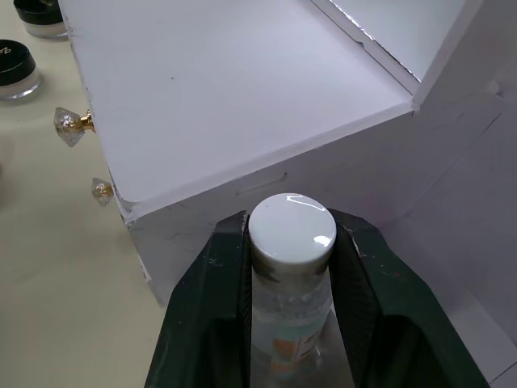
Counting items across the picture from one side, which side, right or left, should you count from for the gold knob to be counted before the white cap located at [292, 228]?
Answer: left
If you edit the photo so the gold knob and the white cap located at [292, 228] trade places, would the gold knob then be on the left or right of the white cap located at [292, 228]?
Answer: right
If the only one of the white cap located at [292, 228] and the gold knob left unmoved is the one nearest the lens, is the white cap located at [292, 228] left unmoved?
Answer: yes
